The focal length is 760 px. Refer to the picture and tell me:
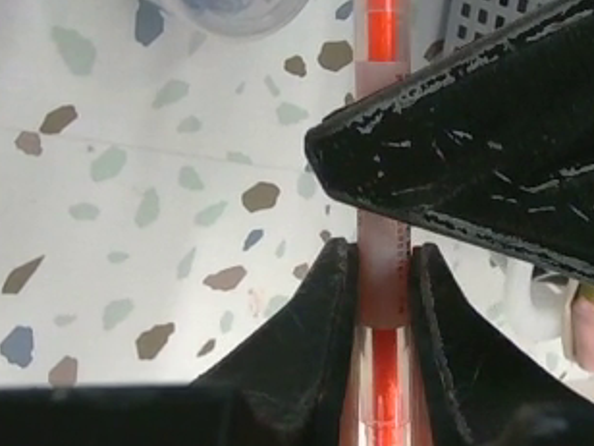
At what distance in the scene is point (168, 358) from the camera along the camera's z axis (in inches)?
13.97

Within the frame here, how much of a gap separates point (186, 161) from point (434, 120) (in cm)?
20.6

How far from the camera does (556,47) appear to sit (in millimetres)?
109

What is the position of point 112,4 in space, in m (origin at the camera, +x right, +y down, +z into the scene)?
(-0.065, -0.077, 0.272)

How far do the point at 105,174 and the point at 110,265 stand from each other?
0.040 m

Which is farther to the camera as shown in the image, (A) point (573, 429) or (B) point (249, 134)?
(B) point (249, 134)

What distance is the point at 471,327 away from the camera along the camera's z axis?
0.097 metres

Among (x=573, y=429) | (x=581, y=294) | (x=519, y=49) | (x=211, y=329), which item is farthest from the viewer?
(x=211, y=329)

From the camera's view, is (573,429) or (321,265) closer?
(573,429)

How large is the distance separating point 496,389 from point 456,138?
0.179 feet

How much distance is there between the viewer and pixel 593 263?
11.8 centimetres

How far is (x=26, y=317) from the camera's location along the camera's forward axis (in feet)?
1.010

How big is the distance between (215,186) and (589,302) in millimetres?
166

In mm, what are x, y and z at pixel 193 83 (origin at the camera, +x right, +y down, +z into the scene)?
(-40, -55, 303)

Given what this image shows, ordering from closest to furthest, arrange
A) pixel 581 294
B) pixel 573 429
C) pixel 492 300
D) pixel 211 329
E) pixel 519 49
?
1. pixel 573 429
2. pixel 519 49
3. pixel 581 294
4. pixel 211 329
5. pixel 492 300

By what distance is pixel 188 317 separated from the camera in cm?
35.0

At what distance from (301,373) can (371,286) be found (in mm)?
54

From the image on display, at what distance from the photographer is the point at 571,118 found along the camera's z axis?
11.2 cm

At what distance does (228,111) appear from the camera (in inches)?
12.45

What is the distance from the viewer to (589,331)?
1.034ft

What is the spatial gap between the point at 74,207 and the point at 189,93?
0.061 m

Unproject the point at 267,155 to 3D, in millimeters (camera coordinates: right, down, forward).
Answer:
(-12, -30, 336)

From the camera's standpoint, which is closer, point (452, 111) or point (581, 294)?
point (452, 111)
